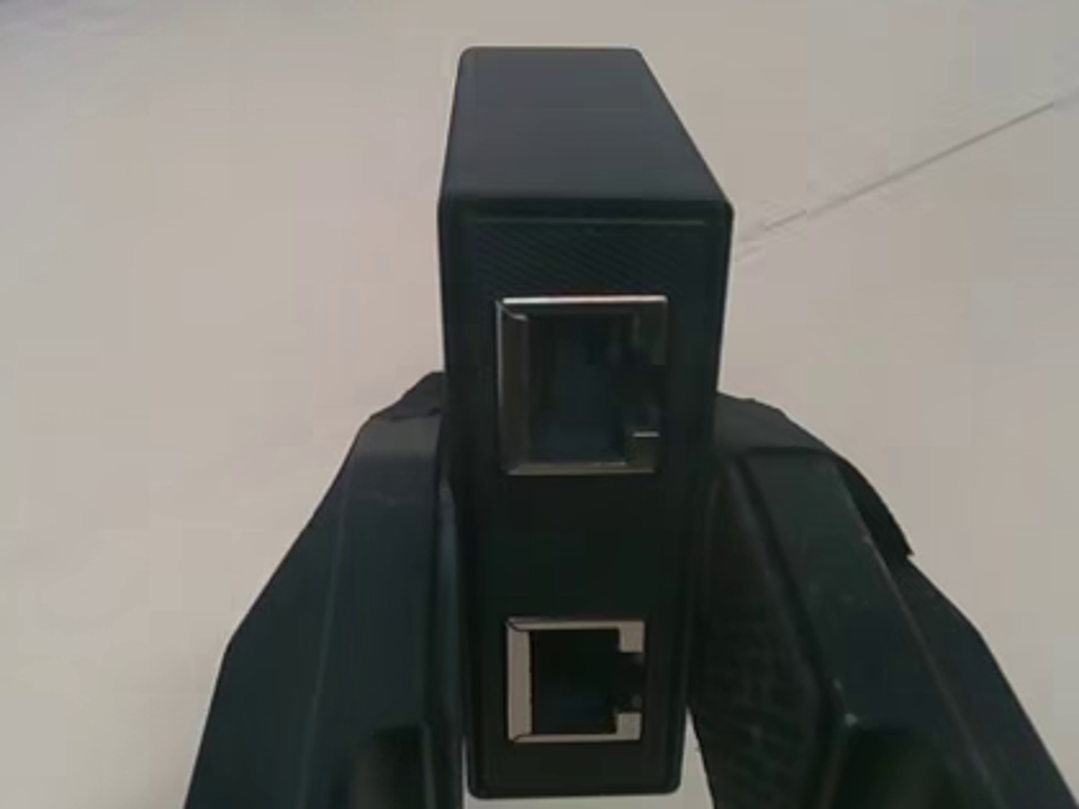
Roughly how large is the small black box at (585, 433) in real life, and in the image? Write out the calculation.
Physical size ≈ 7.2 cm
Endpoints: (585, 50), (585, 792)
Size in pixels = 792 - 50 = 742 px
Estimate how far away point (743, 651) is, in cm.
6.9
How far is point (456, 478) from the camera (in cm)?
7.6
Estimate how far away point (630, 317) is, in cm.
7.1
